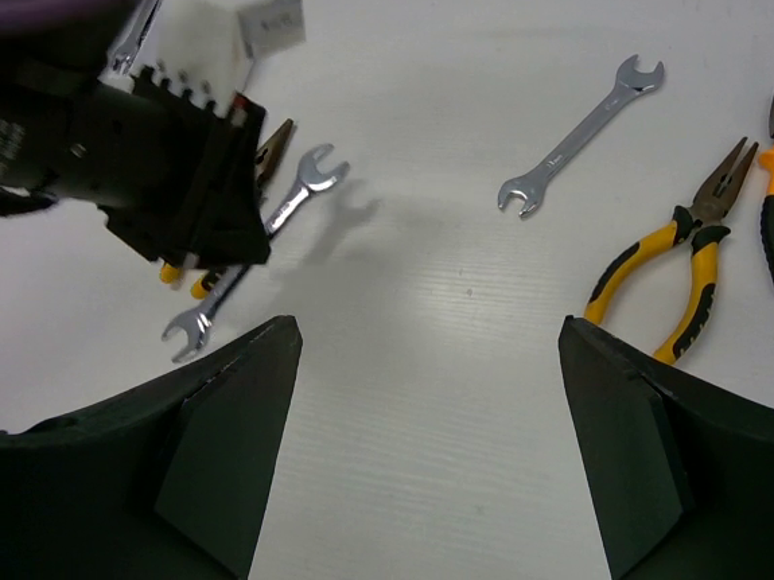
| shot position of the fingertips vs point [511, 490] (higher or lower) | Higher. |
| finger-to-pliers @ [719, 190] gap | 10.2 in. |
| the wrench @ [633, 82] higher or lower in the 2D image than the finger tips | Higher. |
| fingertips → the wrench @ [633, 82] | 12.0 in. |
